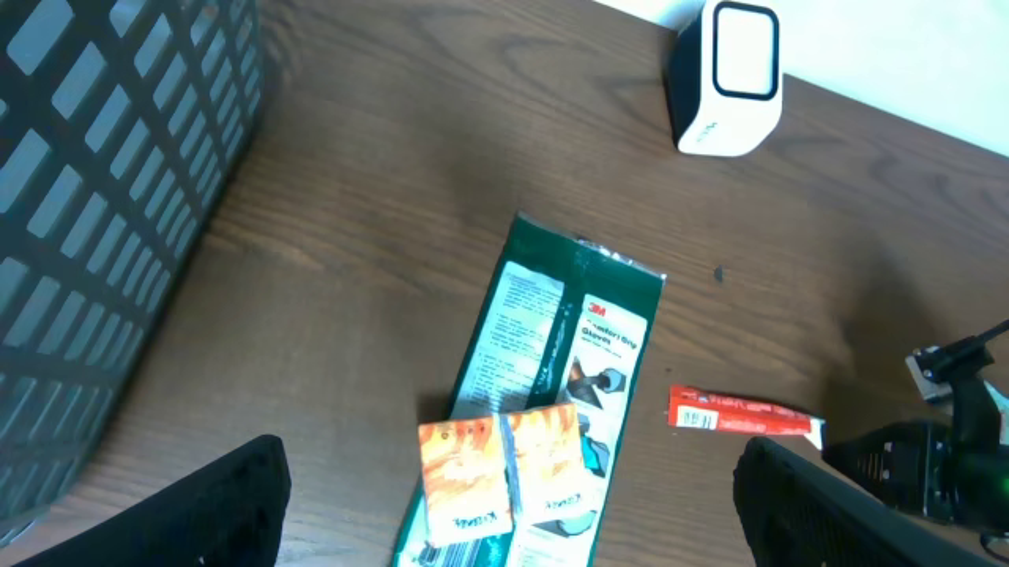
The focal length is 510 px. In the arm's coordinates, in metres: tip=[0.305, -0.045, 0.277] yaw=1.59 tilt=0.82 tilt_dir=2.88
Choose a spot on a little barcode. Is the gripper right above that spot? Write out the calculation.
Little barcode: at (691, 418)
Going straight down, the gripper lands at: (389, 456)
Offset right in the image ≈ 0.243 m
Offset up in the image ≈ 0.031 m
Image right, in the arm's axes = (cos(yaw), sin(yaw)) = (cos(1.59), sin(1.59)) = (-0.019, 1.000)
Image up, in the arm's axes = (-sin(yaw), cos(yaw)) = (-1.000, -0.019)
Move = offset right * image right + offset up * image up = 0.243 * (-0.019, 1.000) + 0.031 * (-1.000, -0.019) = (-0.036, 0.242) m
Goal = tip + move = (0.305, -0.045) + (-0.036, 0.242) = (0.269, 0.197) m
Length of the move = sqrt((-0.036)^2 + 0.242^2) = 0.245 m
Lined up (within 0.02 m)? 0.245 >= 0.02, so no
